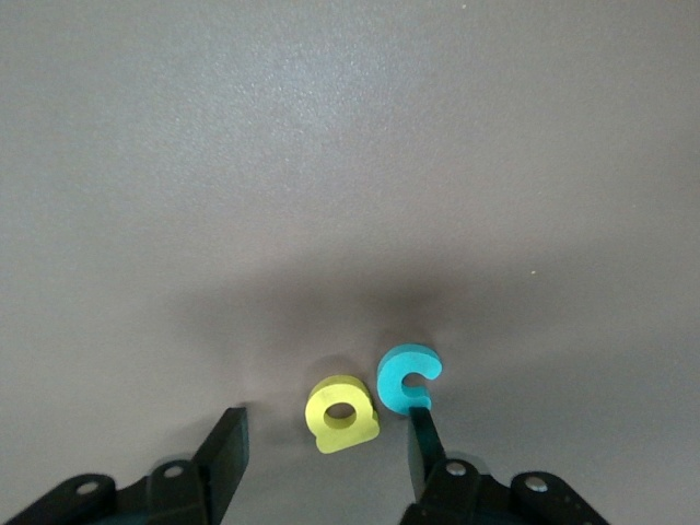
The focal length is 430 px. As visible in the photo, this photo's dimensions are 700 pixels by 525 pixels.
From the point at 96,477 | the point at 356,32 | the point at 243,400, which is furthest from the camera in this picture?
the point at 243,400

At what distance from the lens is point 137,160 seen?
143mm

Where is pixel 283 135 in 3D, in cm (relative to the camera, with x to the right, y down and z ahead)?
(-2.3, -4.5, 14.2)

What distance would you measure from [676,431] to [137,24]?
0.24 metres

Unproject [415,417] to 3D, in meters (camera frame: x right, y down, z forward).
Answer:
(0.021, 0.052, 0.145)

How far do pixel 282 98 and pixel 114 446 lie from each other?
5.63 inches

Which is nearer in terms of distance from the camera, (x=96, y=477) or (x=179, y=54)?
(x=96, y=477)

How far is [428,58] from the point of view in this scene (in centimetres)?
13.9

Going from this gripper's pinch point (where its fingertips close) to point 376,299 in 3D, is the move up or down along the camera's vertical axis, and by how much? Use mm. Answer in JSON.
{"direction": "up", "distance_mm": 51}

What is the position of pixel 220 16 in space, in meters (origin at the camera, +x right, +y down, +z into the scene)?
(-0.043, -0.081, 0.136)

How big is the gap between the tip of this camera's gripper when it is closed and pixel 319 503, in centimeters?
3.0

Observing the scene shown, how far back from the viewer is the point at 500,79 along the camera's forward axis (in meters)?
0.14

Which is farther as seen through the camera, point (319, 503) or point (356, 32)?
point (319, 503)

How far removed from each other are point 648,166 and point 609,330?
5.9 centimetres

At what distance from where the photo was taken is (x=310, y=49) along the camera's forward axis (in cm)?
13.8

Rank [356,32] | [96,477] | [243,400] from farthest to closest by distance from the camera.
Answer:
[243,400]
[356,32]
[96,477]

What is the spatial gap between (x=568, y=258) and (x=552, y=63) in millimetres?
66

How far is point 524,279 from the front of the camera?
0.495 feet

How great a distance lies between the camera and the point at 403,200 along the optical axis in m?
0.15

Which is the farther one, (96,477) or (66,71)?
(66,71)

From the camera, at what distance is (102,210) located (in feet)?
0.48

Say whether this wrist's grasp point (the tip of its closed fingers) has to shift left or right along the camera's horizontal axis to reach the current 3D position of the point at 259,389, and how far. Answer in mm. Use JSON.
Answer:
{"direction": "left", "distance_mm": 24}

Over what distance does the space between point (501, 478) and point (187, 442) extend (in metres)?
0.12

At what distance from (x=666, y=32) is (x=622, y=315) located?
9.6 cm

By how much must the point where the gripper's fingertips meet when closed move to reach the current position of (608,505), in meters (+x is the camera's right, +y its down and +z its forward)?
(0.111, 0.032, 0.002)

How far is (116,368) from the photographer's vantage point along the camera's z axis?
0.508 ft

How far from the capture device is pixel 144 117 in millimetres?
141
